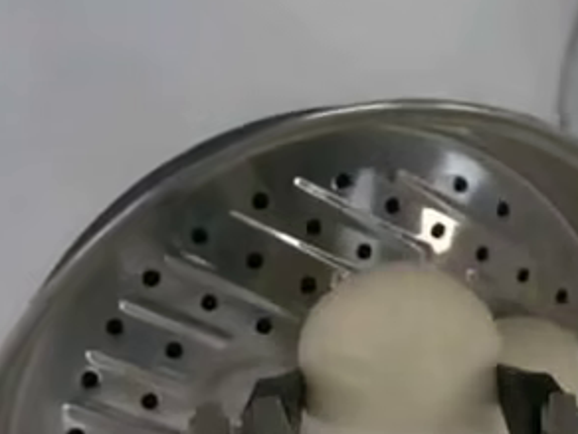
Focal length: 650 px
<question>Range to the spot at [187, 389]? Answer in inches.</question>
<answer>about 10.7 inches</answer>
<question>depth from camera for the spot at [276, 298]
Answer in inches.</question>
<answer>about 10.8 inches</answer>
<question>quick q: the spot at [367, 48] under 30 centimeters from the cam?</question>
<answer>no</answer>
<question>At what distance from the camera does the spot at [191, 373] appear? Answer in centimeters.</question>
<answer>about 27.1 centimeters</answer>
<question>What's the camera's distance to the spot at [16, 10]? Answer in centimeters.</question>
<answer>about 38.6 centimeters</answer>
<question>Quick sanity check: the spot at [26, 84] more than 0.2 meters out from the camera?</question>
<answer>yes</answer>
